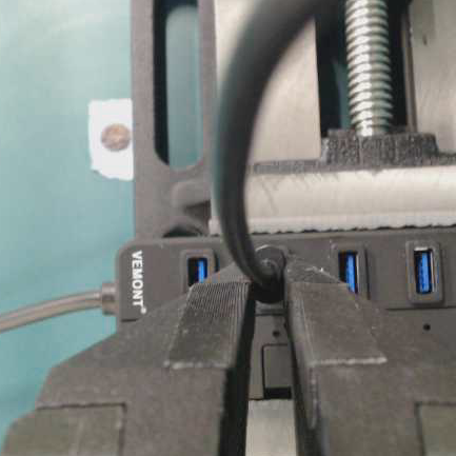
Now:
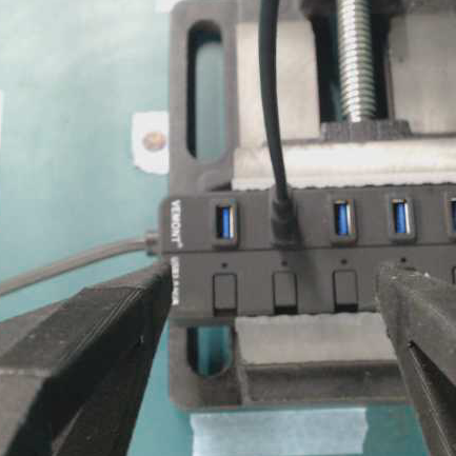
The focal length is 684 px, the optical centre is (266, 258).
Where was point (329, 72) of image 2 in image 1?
[332, 46]
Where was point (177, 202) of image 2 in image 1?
[138, 254]
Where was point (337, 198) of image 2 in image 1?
[343, 245]
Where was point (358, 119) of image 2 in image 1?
[370, 131]
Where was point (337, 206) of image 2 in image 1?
[343, 257]
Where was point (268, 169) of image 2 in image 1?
[254, 205]
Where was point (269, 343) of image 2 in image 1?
[257, 436]
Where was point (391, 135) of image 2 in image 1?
[412, 155]
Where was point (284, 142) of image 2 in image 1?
[275, 168]
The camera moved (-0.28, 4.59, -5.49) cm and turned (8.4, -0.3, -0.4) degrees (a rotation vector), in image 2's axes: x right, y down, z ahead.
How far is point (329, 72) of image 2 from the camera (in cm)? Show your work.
Match in image 1: (332, 46)
Lens distortion: small
With the camera's turn undone = (332, 46) rotated by (-8.4, 0.3, 0.4) degrees = (334, 152)
Disparity in y = 152 − 72 = 80 px
Pixels from centre = 152 − 258 = -106 px
Depth = (focal length × move down − pixels from centre × move ahead) / disparity = (684 × 4.59 − (-106) × (-5.49)) / 80 = (3139.56 − 581.94) / 80 = 2557.62 / 80 = 32.0 cm
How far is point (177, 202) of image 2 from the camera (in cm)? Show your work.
Match in image 1: (138, 254)
Lens distortion: small
With the camera's turn undone = (138, 254) rotated by (-8.4, 0.3, 0.4) degrees = (140, 354)
Disparity in y = 354 − 202 = 152 px
Pixels from centre = 354 − 258 = 96 px
Depth = (focal length × move down − pixels from centre × move ahead) / disparity = (684 × 4.59 − 96 × (-5.49)) / 152 = (3139.56 − (-527.04)) / 152 = 3666.6 / 152 = 24.1 cm
